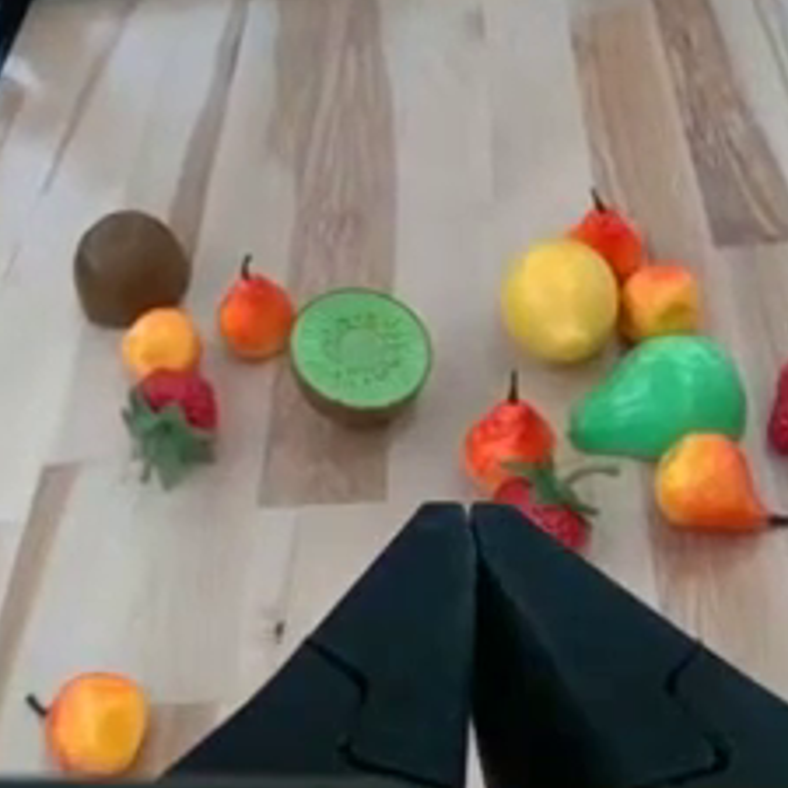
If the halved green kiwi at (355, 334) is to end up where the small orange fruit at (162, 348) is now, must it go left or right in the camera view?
left

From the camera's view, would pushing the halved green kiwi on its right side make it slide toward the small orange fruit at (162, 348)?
yes

